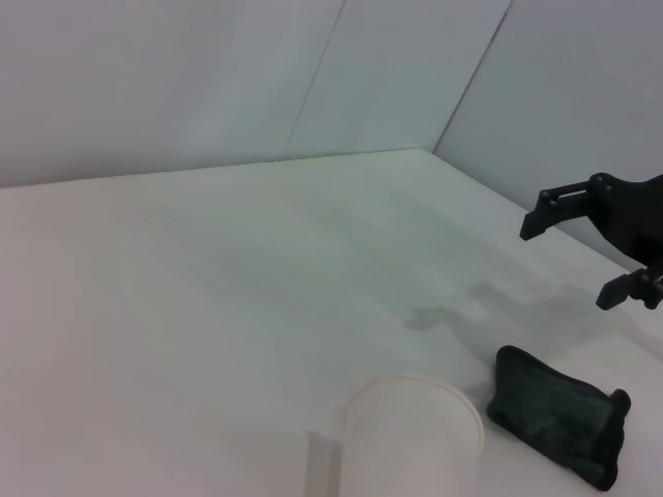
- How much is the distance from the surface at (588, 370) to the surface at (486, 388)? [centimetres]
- approximately 14.7 centimetres
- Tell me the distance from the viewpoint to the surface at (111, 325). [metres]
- approximately 0.362 metres
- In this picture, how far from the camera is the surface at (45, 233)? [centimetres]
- approximately 40.9 centimetres
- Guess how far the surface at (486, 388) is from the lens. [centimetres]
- approximately 46.5 centimetres
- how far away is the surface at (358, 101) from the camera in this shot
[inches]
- approximately 28.8 inches
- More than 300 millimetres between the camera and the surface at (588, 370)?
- yes
